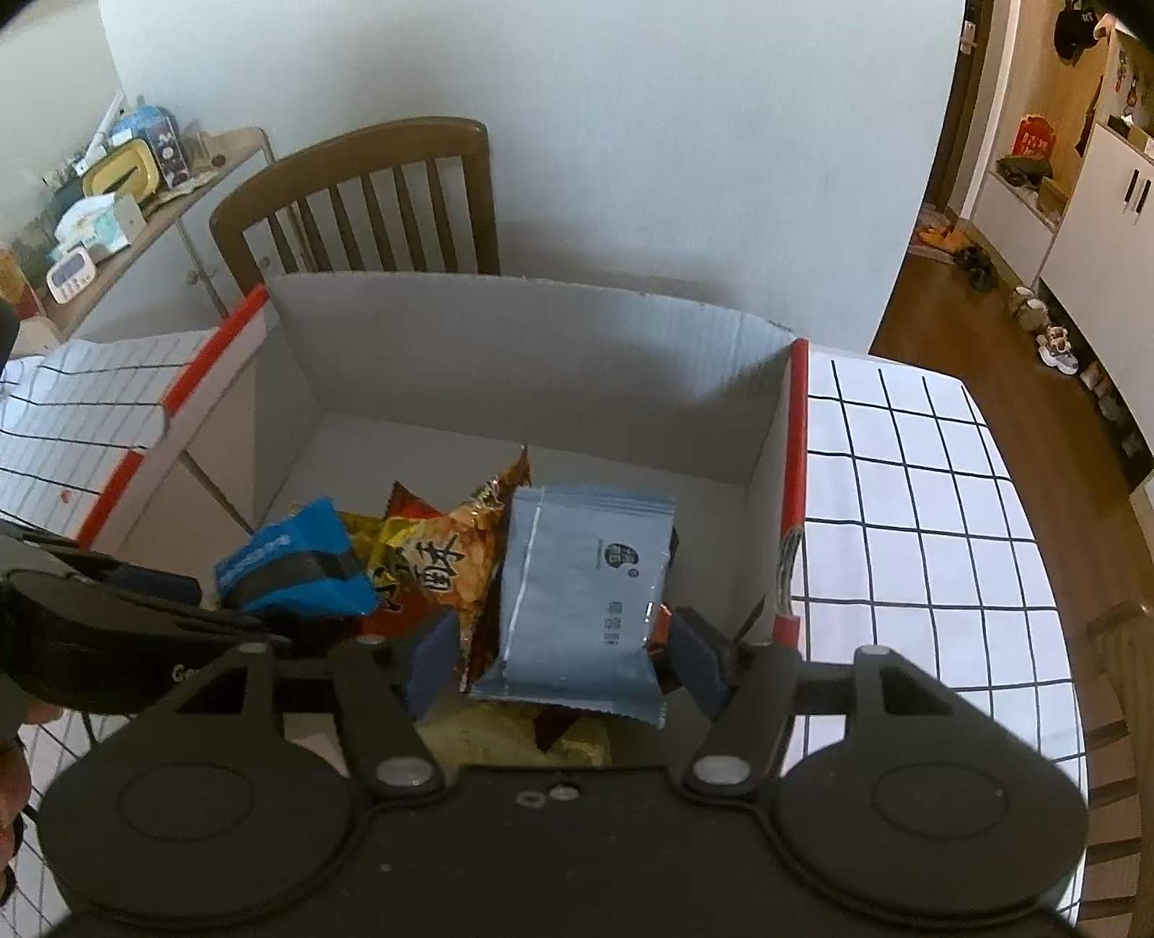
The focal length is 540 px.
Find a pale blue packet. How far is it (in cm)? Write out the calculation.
Position in the image: (583, 599)
Opposite edges: (500, 587), (657, 612)
Size in the image = sqrt((657 - 500)^2 + (612 - 587)^2) = 159 px
Actual size: about 5.2 cm
Distance = focal length * actual size / size in the image = 540 * 5.2 / 159 = 17.7 cm
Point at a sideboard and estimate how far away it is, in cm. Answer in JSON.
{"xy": [238, 147], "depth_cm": 74.0}
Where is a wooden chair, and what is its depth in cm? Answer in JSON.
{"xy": [369, 202], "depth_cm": 74.8}
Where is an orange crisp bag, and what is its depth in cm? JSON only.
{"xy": [462, 556], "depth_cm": 19.4}
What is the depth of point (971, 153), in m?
1.65
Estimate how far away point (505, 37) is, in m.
0.65
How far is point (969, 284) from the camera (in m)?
1.71
